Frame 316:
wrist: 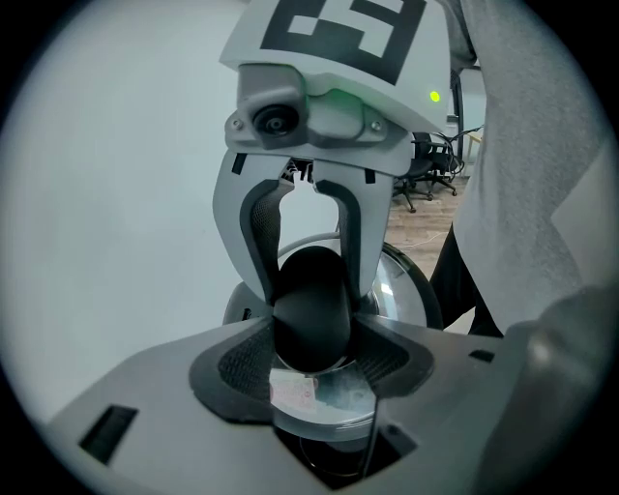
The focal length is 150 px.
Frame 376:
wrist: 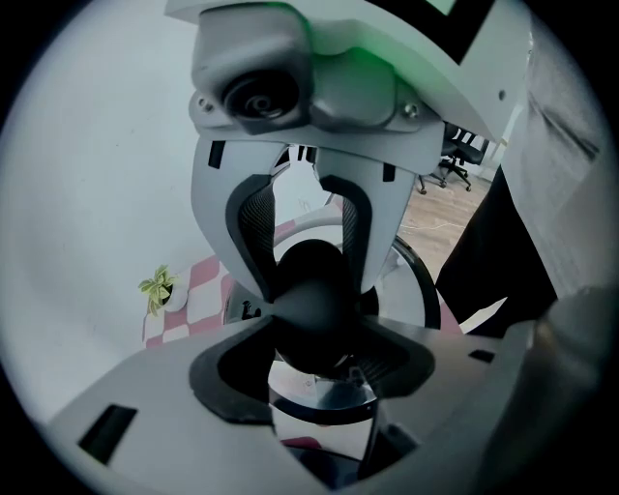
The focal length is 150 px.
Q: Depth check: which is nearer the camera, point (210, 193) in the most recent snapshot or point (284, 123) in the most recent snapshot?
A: Point (284, 123) in the most recent snapshot
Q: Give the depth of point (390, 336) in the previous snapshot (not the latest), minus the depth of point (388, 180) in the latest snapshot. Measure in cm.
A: -2.7 cm
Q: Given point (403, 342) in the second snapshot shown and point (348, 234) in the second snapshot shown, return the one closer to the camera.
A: Point (403, 342) in the second snapshot shown
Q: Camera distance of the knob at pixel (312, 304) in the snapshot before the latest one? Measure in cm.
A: 7.7 cm
